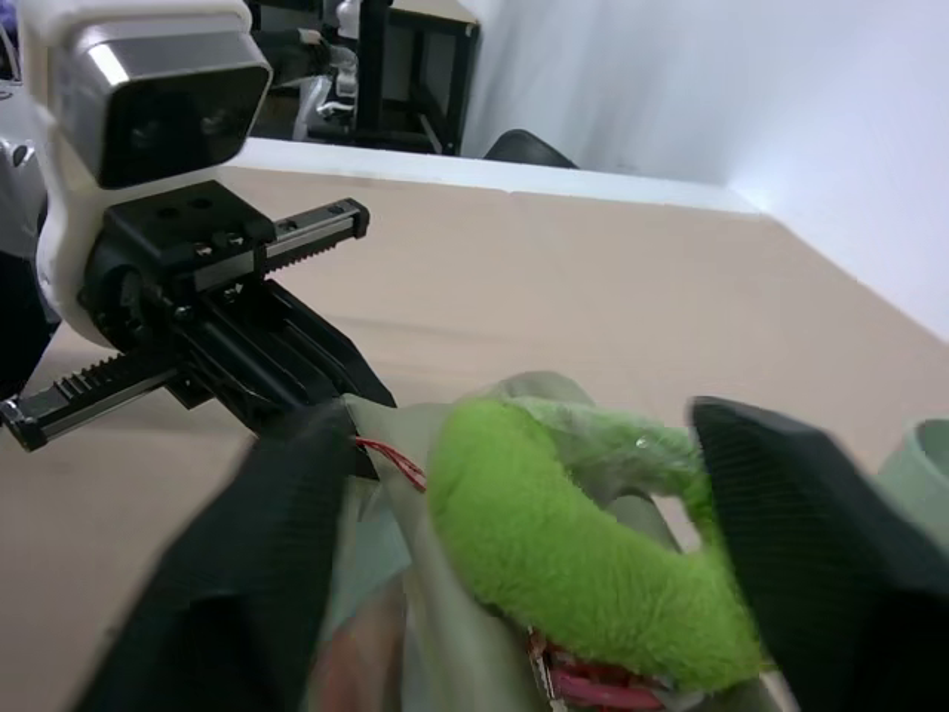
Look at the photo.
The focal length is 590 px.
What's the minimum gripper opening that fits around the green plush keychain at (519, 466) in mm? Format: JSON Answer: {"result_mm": 48}
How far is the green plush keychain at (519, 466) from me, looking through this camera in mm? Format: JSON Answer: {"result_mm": 94}
